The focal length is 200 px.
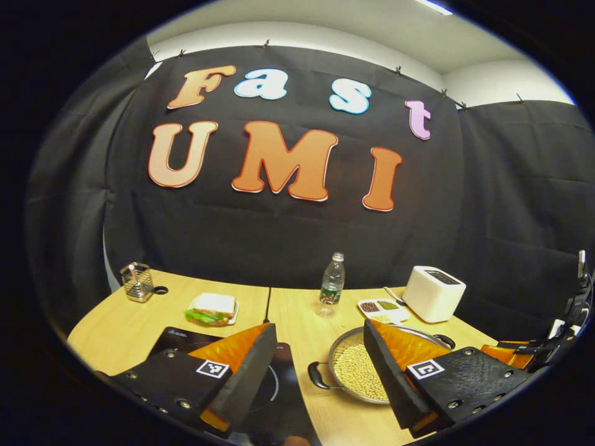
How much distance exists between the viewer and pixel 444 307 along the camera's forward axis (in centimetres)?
44.0

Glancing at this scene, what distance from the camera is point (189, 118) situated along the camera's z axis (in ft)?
2.105

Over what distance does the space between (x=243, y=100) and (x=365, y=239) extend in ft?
2.835

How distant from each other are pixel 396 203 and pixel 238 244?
0.697 meters

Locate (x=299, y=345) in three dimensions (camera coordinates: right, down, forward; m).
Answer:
(-0.006, 0.346, 0.404)

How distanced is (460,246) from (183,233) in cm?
124.4

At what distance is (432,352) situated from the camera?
7.0 cm

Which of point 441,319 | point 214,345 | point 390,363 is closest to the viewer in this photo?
point 390,363

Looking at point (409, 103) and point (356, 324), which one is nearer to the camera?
point (356, 324)

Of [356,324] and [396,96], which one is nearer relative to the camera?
[356,324]

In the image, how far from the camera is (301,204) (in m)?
0.751

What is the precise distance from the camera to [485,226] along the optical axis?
593mm

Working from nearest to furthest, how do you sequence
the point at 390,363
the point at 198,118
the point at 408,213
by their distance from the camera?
the point at 390,363 < the point at 198,118 < the point at 408,213

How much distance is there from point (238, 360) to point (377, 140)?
0.893 meters

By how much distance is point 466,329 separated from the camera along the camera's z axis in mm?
384

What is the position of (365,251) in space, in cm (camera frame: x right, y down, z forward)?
(29.8, 14.4, 82.1)

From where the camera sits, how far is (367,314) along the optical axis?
0.536 metres

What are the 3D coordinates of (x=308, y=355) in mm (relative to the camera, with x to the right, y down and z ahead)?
(17, 355, 368)

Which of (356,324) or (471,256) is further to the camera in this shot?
(471,256)

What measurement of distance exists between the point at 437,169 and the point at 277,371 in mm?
1070

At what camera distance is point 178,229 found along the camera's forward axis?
728 mm

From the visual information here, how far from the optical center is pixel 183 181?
0.685 meters

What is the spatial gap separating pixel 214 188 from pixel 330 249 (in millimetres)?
538
